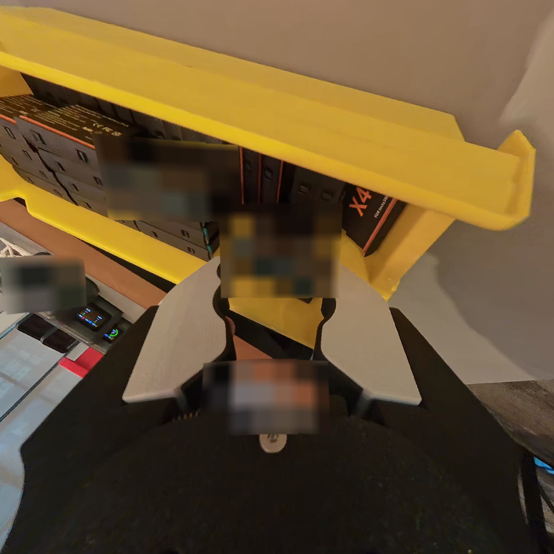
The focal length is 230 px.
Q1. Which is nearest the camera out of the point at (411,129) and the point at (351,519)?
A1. The point at (351,519).

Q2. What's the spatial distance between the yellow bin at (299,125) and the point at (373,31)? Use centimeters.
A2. 8.7 centimeters.

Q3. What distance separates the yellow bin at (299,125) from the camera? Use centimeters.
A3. 6.7 centimeters.

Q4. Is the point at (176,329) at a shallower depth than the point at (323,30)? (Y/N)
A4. Y.

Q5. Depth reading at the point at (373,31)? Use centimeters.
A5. 10.5 centimeters.

